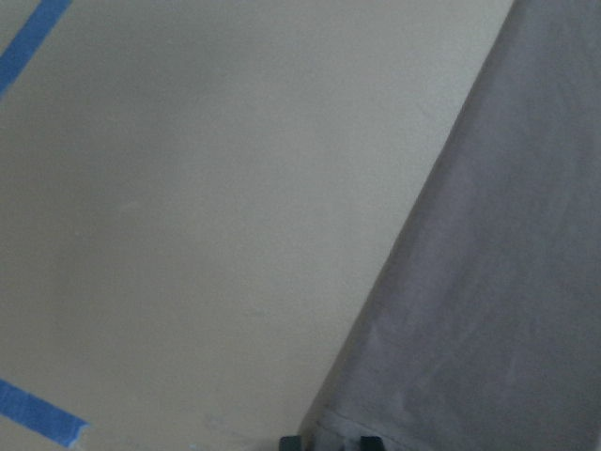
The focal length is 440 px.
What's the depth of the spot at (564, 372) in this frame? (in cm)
17.4 cm

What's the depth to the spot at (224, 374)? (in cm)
16.1 cm

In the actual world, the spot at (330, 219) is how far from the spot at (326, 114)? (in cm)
4.4 cm

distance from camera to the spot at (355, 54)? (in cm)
18.7 cm

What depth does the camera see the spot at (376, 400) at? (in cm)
16.5 cm

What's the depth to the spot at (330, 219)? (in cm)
17.4 cm

